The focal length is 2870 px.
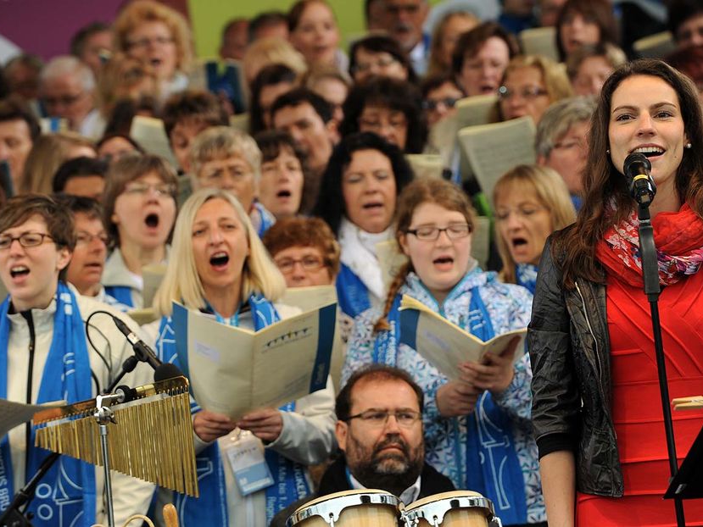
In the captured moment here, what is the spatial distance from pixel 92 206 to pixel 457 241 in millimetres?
2117

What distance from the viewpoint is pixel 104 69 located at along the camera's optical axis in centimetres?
1944

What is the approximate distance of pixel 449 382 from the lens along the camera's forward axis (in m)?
10.7

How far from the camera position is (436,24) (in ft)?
68.3

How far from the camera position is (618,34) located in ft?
65.4

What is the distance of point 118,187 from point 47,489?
3680mm

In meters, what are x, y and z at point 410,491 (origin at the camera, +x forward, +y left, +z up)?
(10.33, -0.21, -0.82)

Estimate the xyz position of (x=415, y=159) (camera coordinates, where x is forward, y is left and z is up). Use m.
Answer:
(14.99, -0.33, 0.54)

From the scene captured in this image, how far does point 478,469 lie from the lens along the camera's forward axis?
10878 millimetres

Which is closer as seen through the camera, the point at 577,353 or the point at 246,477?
the point at 577,353

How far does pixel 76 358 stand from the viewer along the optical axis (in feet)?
34.1

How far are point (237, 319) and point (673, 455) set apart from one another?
504 cm

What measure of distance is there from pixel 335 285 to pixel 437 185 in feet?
4.50

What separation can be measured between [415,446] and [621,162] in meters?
3.24

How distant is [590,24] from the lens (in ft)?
63.2

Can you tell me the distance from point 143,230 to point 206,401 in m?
3.20

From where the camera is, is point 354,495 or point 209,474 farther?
point 209,474

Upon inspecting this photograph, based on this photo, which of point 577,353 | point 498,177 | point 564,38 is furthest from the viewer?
point 564,38

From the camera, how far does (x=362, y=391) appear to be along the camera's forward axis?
1056 cm

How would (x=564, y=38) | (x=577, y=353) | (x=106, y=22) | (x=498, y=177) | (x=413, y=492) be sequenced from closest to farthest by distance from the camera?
1. (x=577, y=353)
2. (x=413, y=492)
3. (x=498, y=177)
4. (x=564, y=38)
5. (x=106, y=22)

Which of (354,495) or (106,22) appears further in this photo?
(106,22)

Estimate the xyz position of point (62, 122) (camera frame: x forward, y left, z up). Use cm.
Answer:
(1919, 193, 94)

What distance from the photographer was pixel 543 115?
1472 cm
